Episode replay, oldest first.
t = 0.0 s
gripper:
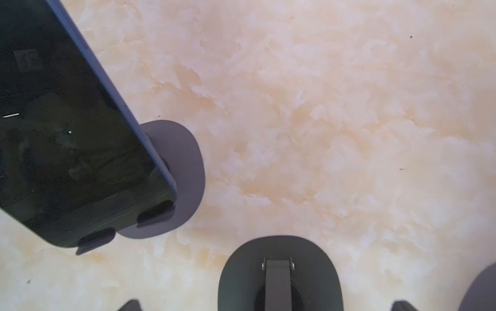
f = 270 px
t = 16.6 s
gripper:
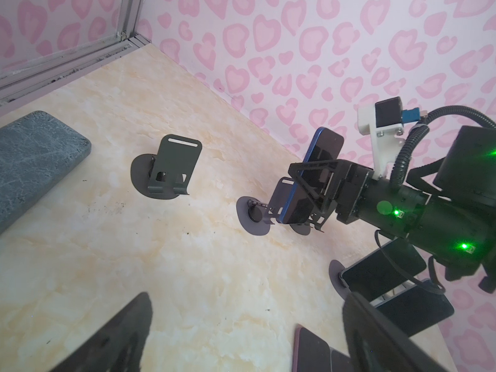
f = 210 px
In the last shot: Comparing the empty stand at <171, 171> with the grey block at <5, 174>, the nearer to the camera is the grey block.
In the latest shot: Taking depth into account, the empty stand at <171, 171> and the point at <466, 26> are 708 mm apart.
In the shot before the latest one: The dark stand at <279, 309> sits 147 mm from the camera.
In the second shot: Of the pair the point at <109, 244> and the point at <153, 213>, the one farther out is the point at <153, 213>.
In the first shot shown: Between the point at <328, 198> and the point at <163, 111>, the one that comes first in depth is the point at <328, 198>.
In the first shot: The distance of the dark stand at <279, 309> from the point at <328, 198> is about 78 mm.
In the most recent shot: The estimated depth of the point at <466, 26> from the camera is 476 mm.
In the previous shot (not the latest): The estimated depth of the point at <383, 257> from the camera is 175 mm.
